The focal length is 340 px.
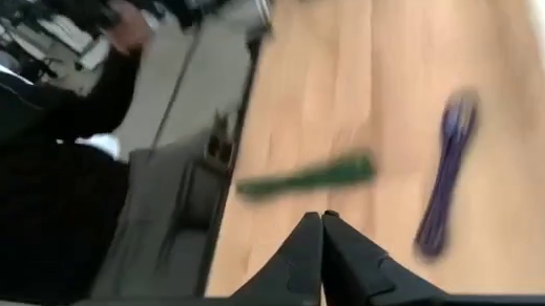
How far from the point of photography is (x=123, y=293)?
18.14 inches

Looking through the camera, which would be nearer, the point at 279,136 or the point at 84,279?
the point at 279,136

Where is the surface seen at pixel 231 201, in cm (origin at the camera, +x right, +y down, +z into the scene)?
(-5.1, 6.1, 42.8)

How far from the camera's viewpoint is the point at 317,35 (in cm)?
50.0

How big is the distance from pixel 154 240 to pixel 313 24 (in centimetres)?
38.9

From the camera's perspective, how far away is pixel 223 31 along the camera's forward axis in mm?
706

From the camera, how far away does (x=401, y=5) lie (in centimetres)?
42.1

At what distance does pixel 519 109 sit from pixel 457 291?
158 millimetres

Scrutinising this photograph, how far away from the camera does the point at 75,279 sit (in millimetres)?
516

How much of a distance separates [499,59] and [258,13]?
17.70 inches

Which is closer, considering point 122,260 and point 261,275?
point 261,275

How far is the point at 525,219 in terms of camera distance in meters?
0.22

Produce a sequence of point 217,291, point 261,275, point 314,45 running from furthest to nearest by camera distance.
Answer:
1. point 314,45
2. point 217,291
3. point 261,275

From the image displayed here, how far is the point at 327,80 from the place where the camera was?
0.44 metres

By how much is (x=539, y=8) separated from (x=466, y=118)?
12.5 cm

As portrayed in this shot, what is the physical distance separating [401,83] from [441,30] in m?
0.07

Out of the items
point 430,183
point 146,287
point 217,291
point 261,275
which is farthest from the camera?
point 146,287

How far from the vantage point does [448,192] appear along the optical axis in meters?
0.27

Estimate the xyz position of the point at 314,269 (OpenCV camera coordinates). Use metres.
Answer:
(0.008, 0.023, 0.067)

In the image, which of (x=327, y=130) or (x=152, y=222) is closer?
(x=327, y=130)

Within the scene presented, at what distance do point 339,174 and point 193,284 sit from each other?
8.20 inches

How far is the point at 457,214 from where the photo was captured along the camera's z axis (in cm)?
25.5

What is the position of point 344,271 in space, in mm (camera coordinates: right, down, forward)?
(16, 26, 71)
